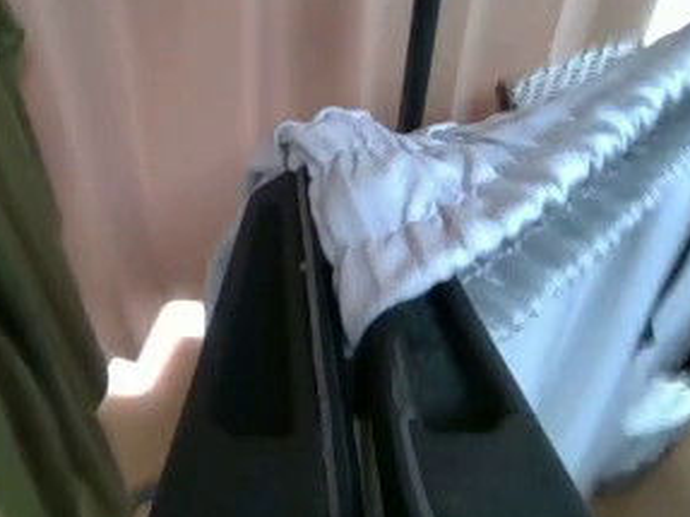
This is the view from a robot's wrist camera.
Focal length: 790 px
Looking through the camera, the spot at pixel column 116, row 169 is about 0.875 metres away.
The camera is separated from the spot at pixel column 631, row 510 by 1.152 metres.
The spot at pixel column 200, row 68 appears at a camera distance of 0.848 metres.
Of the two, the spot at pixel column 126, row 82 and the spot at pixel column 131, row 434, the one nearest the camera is the spot at pixel column 126, row 82.
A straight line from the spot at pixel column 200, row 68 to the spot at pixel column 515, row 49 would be 0.507 metres long.
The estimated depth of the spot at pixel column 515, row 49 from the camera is 1.146 metres.
